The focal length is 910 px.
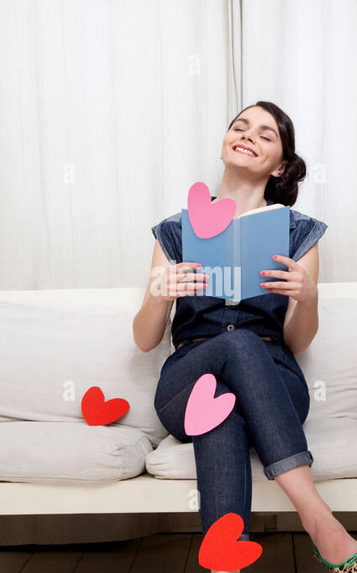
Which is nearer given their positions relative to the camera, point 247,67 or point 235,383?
point 235,383

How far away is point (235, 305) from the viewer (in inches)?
85.2

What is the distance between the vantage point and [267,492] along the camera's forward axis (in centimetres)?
193

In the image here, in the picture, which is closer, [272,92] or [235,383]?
[235,383]

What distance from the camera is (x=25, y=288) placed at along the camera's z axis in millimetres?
2663

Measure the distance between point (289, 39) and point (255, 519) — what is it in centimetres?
138

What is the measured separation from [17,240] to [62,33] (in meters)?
0.60

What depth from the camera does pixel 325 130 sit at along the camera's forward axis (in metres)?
2.58

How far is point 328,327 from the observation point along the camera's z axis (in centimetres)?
238

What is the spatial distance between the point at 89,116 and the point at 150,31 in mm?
292

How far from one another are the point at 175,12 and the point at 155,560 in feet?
4.98

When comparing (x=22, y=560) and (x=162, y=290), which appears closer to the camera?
(x=162, y=290)

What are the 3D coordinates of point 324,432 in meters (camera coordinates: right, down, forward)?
(0.33, 0.33, 2.05)

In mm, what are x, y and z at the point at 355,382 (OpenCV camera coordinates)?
(453, 246, 2316)

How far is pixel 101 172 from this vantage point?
2.63 m

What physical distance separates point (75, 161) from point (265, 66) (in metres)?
0.60

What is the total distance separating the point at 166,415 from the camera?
2.09m

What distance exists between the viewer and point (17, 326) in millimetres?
2465

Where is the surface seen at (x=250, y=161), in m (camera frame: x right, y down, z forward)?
(0.17, -0.30, 2.23)

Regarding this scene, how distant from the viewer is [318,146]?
2.57 m

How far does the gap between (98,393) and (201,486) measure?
0.50 m
